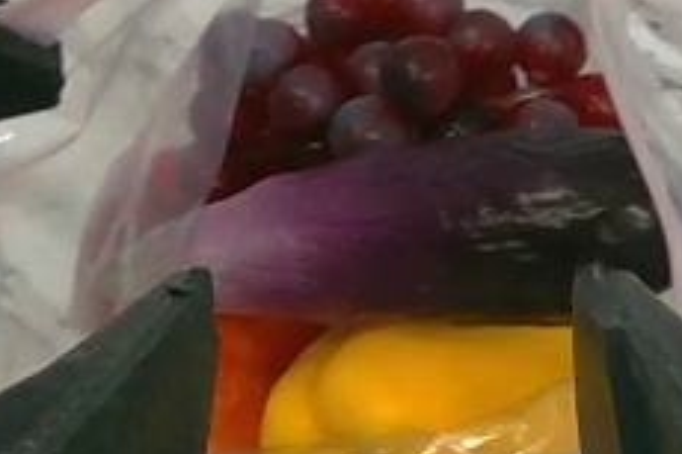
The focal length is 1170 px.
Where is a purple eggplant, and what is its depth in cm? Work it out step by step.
Location: (437, 224)
Endpoints: (424, 142), (436, 311)
Apparent size = √((436 - 424)² + (311 - 142)²) = 169 px
True size ≈ 3.8 cm
Distance = focal length × true size / apparent size = 1170 × 3.8 / 169 = 26.3 cm
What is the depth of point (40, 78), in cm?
21.6
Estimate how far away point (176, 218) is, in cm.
29.7
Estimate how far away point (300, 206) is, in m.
0.27
